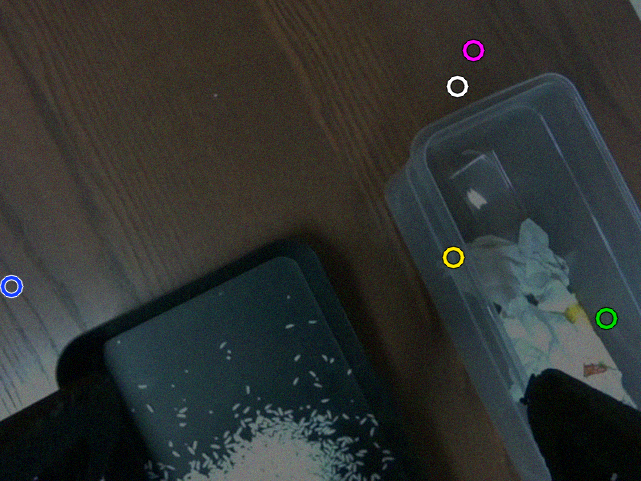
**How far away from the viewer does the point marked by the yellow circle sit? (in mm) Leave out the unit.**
278

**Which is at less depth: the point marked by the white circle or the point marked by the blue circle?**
point marked by the blue circle

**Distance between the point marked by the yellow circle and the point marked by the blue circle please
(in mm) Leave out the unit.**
312

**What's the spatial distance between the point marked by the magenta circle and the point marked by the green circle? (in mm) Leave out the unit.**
263

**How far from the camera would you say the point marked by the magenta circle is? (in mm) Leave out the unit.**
402

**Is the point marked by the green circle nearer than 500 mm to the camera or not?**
yes

